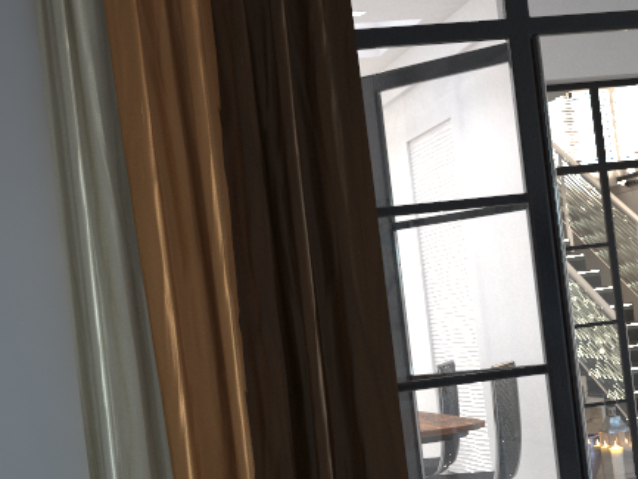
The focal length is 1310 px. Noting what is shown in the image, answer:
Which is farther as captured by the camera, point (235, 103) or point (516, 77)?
point (516, 77)

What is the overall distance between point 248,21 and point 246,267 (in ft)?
2.15

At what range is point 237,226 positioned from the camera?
3.43 m

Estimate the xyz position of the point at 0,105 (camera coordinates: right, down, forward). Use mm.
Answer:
(-826, -346, 3398)

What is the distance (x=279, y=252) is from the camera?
11.3ft

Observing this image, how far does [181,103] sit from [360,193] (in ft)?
1.71

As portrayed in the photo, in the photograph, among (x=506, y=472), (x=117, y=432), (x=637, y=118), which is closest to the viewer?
(x=117, y=432)

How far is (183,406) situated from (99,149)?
694 millimetres

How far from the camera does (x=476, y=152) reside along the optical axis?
3.91m

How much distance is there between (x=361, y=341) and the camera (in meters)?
3.38

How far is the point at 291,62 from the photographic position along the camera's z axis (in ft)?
11.4

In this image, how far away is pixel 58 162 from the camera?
11.0 feet

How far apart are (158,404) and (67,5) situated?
1.06 meters

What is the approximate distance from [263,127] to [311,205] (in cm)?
25

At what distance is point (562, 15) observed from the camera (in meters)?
4.00

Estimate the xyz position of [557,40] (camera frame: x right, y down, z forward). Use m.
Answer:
(1.54, -1.28, 8.55)

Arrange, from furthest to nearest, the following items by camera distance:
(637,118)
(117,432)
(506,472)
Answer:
(637,118) → (506,472) → (117,432)

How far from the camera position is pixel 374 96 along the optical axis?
3855 millimetres

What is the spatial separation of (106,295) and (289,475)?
2.17 feet

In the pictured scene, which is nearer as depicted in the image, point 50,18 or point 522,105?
point 50,18

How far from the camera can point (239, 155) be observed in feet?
11.3

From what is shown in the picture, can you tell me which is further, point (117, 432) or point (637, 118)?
point (637, 118)

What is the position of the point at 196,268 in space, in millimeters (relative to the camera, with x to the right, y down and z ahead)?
(-317, 77, 3382)
